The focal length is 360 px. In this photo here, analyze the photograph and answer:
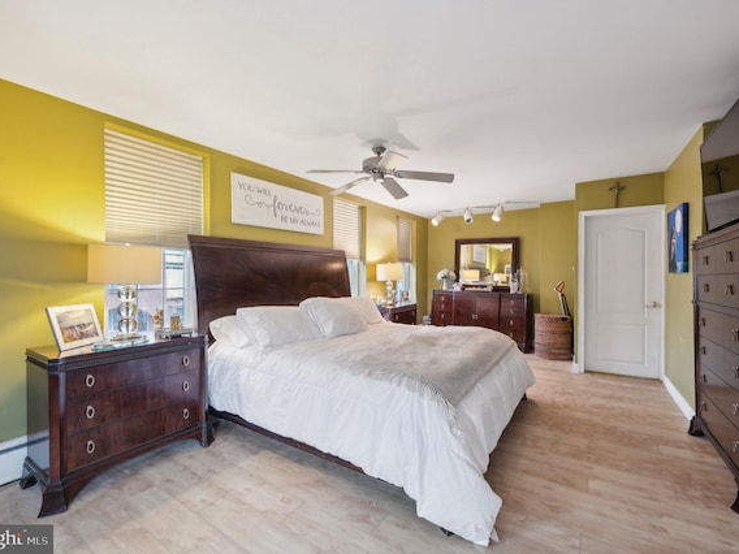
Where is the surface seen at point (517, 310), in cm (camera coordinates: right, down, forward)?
(247, 56, 599)

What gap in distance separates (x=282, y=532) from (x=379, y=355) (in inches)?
45.0

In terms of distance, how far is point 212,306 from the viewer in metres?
3.39

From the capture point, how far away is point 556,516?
1.92 m

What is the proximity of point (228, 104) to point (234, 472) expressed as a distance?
2.57 meters

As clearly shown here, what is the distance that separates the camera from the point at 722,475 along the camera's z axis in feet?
7.40

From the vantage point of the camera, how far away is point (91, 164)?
2779 mm

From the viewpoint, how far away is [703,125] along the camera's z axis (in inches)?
114

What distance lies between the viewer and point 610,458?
2.50m

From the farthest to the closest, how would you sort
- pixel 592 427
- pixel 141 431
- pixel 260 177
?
pixel 260 177, pixel 592 427, pixel 141 431

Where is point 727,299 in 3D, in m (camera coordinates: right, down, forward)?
(2.09, 0.13, 2.06)

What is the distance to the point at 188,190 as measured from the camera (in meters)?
3.43

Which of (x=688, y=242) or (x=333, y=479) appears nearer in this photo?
(x=333, y=479)

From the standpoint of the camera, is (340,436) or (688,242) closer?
(340,436)

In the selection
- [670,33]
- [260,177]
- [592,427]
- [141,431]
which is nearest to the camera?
[670,33]

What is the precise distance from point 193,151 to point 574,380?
487 centimetres

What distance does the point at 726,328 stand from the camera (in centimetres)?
209

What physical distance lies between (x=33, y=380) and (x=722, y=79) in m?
4.79

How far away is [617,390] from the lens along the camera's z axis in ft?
12.9

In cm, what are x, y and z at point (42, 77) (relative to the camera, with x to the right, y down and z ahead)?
(-206, -126, 235)

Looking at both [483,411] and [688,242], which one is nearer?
[483,411]

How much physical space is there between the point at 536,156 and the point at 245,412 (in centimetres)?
362

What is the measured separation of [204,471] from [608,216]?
509 cm
